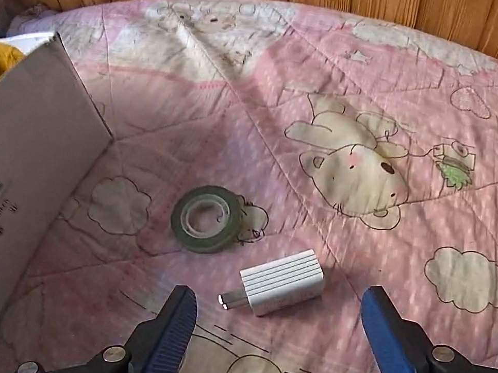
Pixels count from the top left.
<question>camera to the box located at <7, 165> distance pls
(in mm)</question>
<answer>157 mm.</answer>
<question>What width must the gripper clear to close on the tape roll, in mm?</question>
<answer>49 mm.</answer>
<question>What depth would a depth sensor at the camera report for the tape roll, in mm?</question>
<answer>208 mm.</answer>
